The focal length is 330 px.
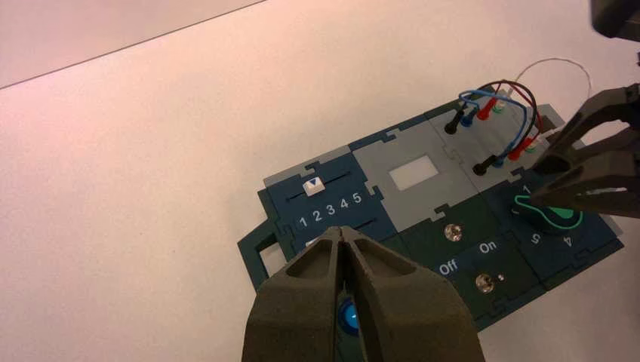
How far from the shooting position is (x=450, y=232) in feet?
1.060

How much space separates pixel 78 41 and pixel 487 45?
2.057ft

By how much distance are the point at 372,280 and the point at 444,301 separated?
22 mm

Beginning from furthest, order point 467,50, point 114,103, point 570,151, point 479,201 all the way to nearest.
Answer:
point 467,50 > point 114,103 > point 479,201 > point 570,151

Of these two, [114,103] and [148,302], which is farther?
[114,103]

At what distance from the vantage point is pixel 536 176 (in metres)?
0.350

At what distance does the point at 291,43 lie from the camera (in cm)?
52.2

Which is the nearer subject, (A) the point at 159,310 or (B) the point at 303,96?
(A) the point at 159,310

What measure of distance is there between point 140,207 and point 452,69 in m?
0.491

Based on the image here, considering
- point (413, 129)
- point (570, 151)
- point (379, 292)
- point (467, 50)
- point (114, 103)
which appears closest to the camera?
point (379, 292)

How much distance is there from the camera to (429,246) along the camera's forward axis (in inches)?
12.50

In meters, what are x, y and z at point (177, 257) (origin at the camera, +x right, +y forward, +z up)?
(-0.167, 0.384, -0.089)

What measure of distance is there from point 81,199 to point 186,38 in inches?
11.44

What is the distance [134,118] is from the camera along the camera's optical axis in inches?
18.12

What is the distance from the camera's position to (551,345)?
343 mm

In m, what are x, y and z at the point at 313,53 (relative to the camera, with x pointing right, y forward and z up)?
(-0.009, 0.513, 0.203)

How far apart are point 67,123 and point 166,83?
14.5 centimetres

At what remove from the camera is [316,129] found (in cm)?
46.0

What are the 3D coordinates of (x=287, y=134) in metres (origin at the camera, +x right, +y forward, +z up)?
(-0.043, 0.455, 0.067)

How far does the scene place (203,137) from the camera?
0.450 metres

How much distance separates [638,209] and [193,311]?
0.401m

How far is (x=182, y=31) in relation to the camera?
0.527 metres

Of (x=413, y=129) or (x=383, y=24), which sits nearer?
(x=413, y=129)
